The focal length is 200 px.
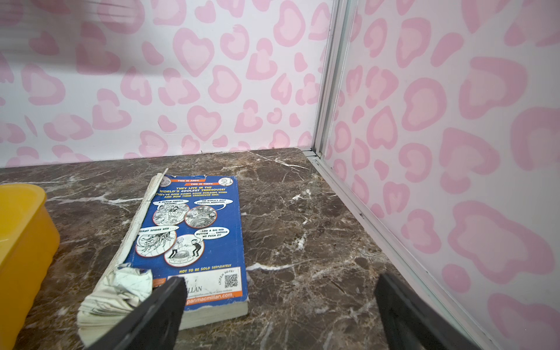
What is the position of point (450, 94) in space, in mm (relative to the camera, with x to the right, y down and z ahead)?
(229, -101, 259)

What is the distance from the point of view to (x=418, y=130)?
302 millimetres

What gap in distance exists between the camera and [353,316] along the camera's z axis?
195 mm

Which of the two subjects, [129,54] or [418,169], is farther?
[129,54]

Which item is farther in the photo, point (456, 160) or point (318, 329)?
point (456, 160)

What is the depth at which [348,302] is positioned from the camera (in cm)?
20.5

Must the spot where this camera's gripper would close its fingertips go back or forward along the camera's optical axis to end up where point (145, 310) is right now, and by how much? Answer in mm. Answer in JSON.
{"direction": "back", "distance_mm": 21}

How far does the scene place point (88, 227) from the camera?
0.848 ft

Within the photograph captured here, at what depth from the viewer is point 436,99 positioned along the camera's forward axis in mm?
275

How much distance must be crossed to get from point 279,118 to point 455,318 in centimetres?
44.5

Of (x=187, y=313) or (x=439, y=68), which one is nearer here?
(x=187, y=313)

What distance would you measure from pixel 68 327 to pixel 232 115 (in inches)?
15.56

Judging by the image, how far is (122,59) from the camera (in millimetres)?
359

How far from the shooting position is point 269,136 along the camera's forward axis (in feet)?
1.684

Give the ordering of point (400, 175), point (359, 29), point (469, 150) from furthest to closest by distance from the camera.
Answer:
1. point (359, 29)
2. point (400, 175)
3. point (469, 150)

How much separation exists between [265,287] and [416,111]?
1.049 feet

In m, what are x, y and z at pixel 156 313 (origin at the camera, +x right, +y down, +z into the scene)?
(-0.047, 0.050, 0.076)

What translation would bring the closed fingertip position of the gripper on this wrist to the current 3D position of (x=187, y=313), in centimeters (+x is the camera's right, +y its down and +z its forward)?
(-7.6, 5.9, 7.1)

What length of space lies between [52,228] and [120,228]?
6.1 cm

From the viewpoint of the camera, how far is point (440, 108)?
272 millimetres

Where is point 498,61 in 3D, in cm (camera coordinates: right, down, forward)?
(24.1, -11.7, 21.4)

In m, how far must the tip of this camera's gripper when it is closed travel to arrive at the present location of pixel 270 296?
0.128

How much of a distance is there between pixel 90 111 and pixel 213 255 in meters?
0.396

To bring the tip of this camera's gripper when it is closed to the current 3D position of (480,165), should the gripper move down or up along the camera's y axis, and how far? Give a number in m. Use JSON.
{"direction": "up", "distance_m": 0.062}

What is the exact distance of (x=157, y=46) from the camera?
365 mm

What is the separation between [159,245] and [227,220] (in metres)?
0.076

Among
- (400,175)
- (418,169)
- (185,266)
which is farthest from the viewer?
(400,175)
